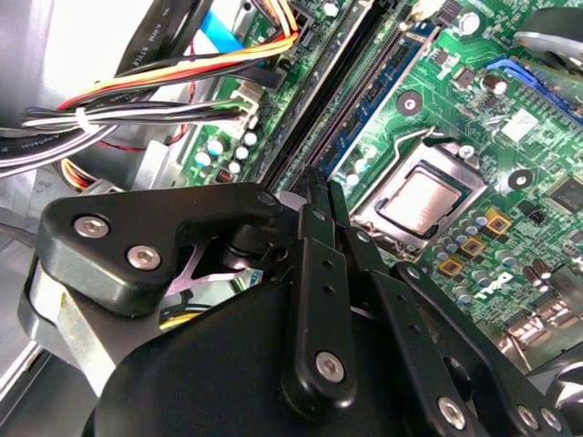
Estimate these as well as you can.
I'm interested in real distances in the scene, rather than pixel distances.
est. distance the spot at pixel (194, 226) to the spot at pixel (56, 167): 0.113 m
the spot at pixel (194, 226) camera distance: 0.094 m
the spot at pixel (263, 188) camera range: 0.123 m
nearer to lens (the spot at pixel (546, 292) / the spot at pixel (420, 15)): the spot at pixel (420, 15)
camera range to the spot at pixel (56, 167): 0.166 m
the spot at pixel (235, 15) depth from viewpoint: 0.162 m
